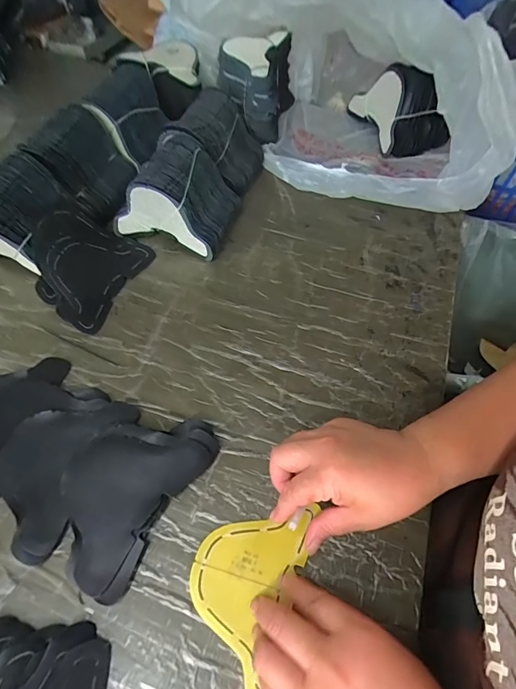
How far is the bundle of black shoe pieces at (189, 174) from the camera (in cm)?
51.1
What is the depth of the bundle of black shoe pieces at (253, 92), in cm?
57.2
